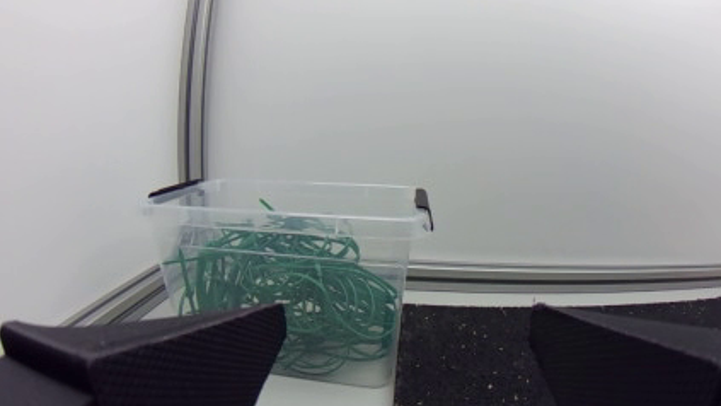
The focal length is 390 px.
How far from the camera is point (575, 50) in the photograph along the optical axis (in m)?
0.534

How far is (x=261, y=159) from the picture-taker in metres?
0.642

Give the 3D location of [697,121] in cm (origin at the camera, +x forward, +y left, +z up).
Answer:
(51.5, -63.3, 16.2)

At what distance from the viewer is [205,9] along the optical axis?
22.26 inches

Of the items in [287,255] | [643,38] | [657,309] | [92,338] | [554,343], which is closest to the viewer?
[92,338]

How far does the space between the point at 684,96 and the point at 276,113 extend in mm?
745

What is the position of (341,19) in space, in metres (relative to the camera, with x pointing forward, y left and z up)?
(0.581, 0.037, 0.298)

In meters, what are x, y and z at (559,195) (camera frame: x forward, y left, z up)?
(0.586, -0.332, 0.014)

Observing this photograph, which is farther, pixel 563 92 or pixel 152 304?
pixel 563 92

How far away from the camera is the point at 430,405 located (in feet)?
0.994

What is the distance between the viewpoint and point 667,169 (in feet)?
1.787

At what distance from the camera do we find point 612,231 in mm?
582

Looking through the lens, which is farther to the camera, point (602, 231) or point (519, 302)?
point (602, 231)

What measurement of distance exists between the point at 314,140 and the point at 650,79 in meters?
0.604

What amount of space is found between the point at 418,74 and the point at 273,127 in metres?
0.252

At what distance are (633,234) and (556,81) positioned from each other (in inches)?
12.45

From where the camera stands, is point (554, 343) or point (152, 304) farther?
point (152, 304)

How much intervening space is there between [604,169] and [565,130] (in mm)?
102

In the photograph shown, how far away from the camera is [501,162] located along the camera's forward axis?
590 mm

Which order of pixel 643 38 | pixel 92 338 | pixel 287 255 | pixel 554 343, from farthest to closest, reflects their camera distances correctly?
pixel 643 38 > pixel 287 255 > pixel 554 343 > pixel 92 338

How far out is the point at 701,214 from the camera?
545mm

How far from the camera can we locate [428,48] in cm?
57.2

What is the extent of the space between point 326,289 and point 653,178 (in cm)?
61.3
